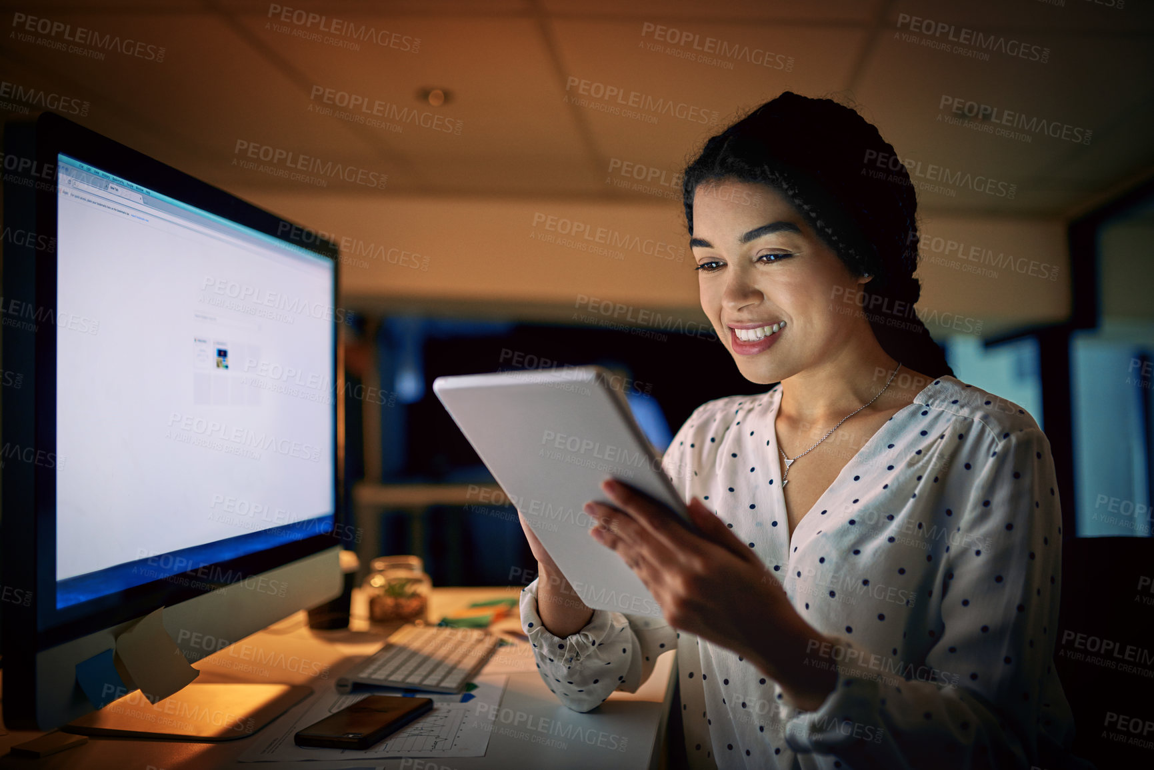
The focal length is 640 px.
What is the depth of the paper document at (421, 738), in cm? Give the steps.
Edge pixels: (245, 753), (489, 740)
True size ≈ 31.1 cm
Size in pixels = √((489 − 245)² + (753 − 740)²) = 244 px
Depth = focal length × true size ÷ size in pixels = 640 × 31.1 ÷ 244 = 81.6 cm
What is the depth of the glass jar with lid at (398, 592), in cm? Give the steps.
Edge pixels: (365, 587), (432, 587)
True size ≈ 14.4 cm
Size in pixels = 432 − 365 = 67 px
Depth = focal length × true size ÷ size in pixels = 640 × 14.4 ÷ 67 = 137.6 cm
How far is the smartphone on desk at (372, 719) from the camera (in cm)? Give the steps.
Edge pixels: (295, 743), (432, 701)
True size ≈ 18.1 cm
Size in pixels = √((432 − 295)² + (743 − 701)²) = 143 px
Depth = focal length × true size ÷ size in pixels = 640 × 18.1 ÷ 143 = 81.0 cm
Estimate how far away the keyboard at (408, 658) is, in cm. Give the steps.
Edge pixels: (336, 686), (499, 638)
True size ≈ 27.2 cm
Size in pixels = √((499 − 336)² + (686 − 638)²) = 170 px
Depth = focal length × true size ÷ size in pixels = 640 × 27.2 ÷ 170 = 102.4 cm
